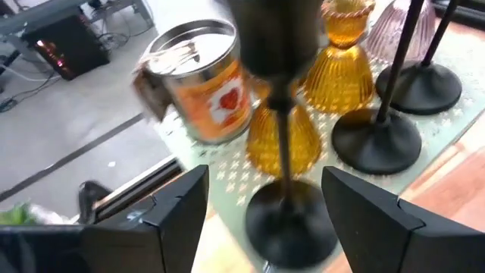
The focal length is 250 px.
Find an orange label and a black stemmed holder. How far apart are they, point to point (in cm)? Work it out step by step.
Orange label: pixel (214, 101), depth ≈ 20.4 cm
Black stemmed holder: pixel (428, 84), depth ≈ 22.4 cm
Gap in the image plane ≈ 19.6 cm
Depth gap = 22.4 - 20.4 = 2.0 cm
Total distance = √(gap in the image plane² + depth gap²) = √(19.6² + 2.0²) = 19.7 cm
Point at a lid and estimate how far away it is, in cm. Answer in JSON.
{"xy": [194, 45], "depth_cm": 20.6}
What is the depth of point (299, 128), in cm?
19.2
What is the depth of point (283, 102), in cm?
11.1
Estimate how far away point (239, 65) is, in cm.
20.8
